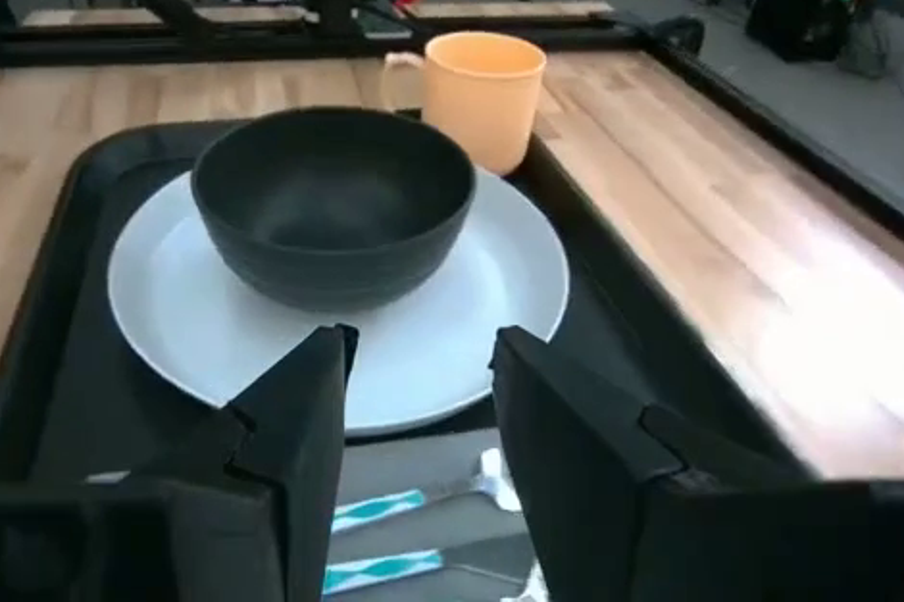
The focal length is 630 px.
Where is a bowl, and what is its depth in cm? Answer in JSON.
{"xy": [335, 185], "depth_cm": 38.6}
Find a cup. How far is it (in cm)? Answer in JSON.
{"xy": [495, 54], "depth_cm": 47.1}
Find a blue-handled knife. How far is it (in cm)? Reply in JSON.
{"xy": [499, 556], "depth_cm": 24.6}
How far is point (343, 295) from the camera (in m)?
0.293
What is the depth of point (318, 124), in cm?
38.0
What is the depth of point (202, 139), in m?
0.501
